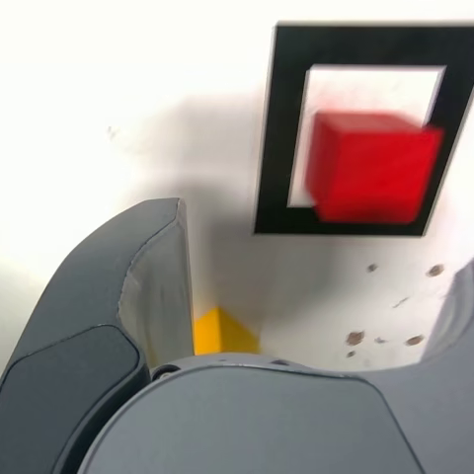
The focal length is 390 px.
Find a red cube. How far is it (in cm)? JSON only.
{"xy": [371, 160], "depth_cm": 15.9}
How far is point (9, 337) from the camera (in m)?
0.27
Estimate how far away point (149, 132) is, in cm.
19.5
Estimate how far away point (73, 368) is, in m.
0.07
